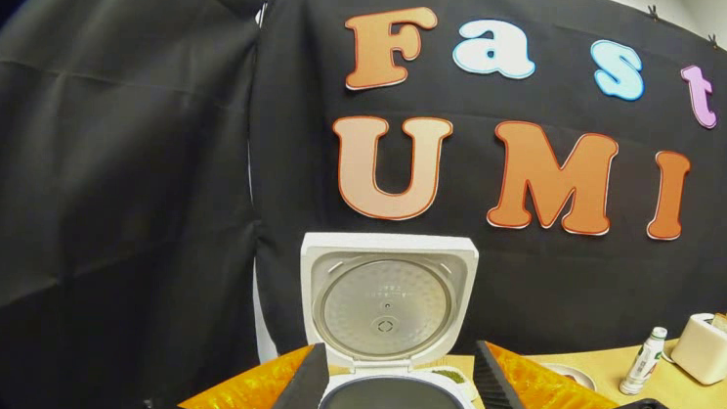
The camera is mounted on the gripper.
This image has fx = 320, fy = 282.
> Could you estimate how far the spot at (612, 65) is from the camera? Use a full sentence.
The range from the camera to the spot at (612, 65) is 0.630 metres.
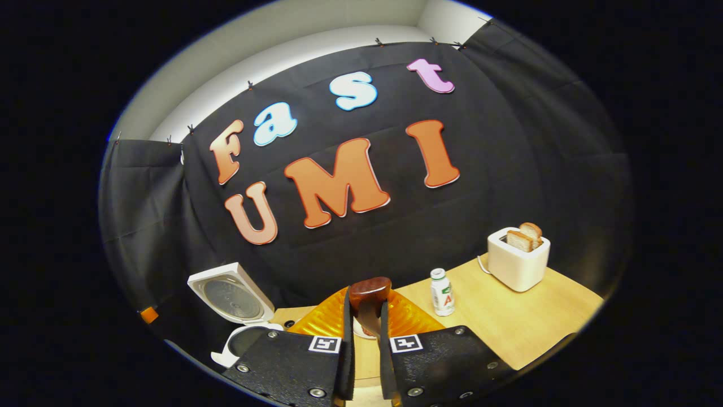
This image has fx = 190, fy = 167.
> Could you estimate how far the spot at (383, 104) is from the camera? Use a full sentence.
The range from the camera to the spot at (383, 104) is 0.656 metres.
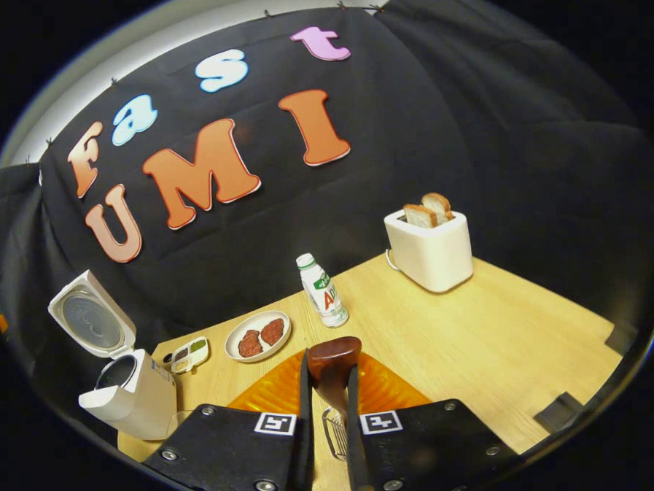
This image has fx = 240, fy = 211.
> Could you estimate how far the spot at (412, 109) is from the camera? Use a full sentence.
The range from the camera to the spot at (412, 109) is 0.702 metres.
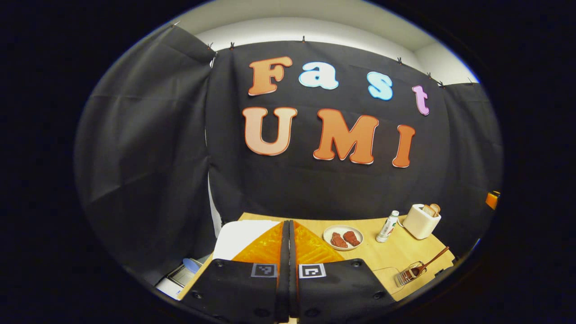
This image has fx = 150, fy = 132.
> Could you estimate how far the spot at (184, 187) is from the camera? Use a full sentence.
The range from the camera to the spot at (184, 187) is 0.693 metres.
